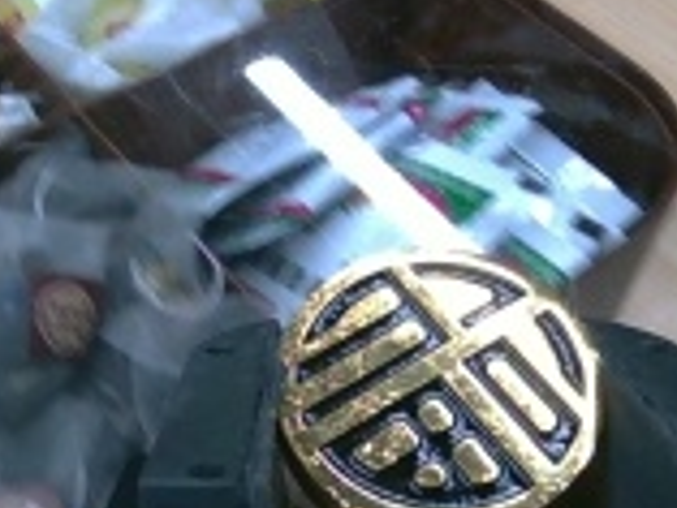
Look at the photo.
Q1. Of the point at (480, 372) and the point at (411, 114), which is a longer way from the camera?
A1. the point at (411, 114)

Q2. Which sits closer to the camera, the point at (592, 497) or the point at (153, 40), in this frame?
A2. the point at (592, 497)

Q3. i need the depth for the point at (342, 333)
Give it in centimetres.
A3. about 9.6 centimeters

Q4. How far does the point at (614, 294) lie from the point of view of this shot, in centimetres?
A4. about 25.1 centimeters

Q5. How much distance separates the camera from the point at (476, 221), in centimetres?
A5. about 23.7 centimeters

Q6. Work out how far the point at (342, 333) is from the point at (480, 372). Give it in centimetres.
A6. about 1.5 centimeters

